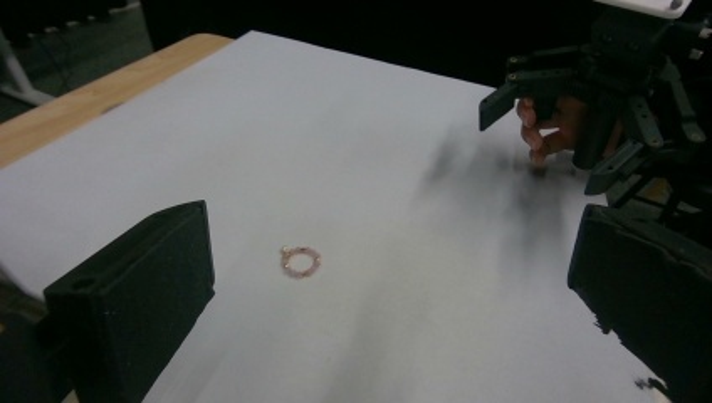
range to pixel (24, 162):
307 mm
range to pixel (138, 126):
360 mm
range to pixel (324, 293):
248 mm
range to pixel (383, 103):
441 mm
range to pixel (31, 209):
273 mm
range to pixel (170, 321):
71 mm
